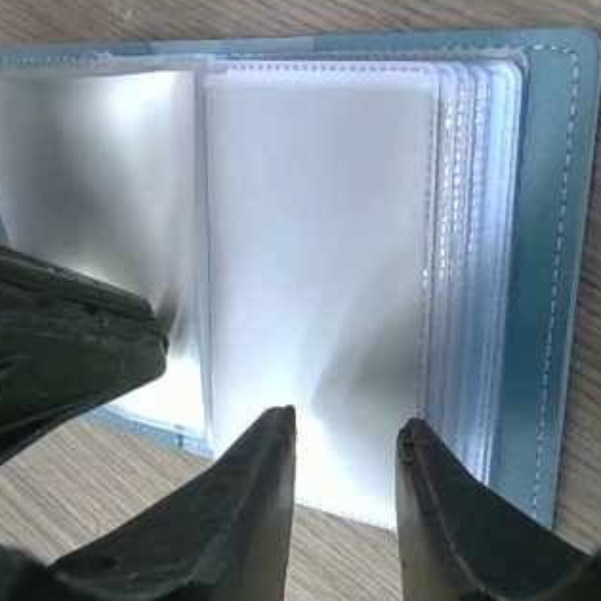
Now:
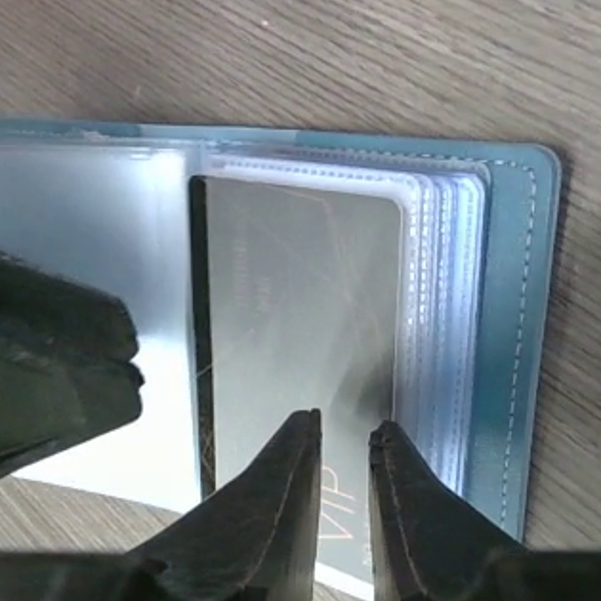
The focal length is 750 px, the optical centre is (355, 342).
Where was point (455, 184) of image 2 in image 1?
[490, 72]
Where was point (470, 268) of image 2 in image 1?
[503, 156]
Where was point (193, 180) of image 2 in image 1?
[200, 91]
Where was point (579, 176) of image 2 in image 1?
out of view
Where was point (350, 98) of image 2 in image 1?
out of view
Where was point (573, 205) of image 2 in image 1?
out of view
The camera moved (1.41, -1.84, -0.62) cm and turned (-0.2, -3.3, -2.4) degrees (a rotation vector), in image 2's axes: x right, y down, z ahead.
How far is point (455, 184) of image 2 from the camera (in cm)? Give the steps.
In image 1: (490, 72)
Lens distortion: small
Corrected for the turn = (490, 72) rotated by (0.2, 3.3, 2.4) degrees = (547, 72)
Disparity in y = 72 - 184 = -112 px
Pixels from centre = 72 - 342 = -270 px
Depth = (focal length · move down - pixels from centre · move ahead) / disparity = (750 · (-1.84) - (-270) · (-0.62)) / (-112) = (-1380 - 167.4) / (-112) = -1547.4 / (-112) = 13.8 cm
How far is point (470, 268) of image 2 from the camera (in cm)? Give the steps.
In image 1: (503, 156)
Lens distortion: small
Corrected for the turn = (503, 156) rotated by (0.2, 3.3, 2.4) degrees = (556, 158)
Disparity in y = 158 - 268 = -110 px
Pixels from centre = 158 - 342 = -184 px
Depth = (focal length · move down - pixels from centre · move ahead) / disparity = (750 · (-1.84) - (-184) · (-0.62)) / (-110) = (-1380 - 114.08) / (-110) = -1494.08 / (-110) = 13.6 cm
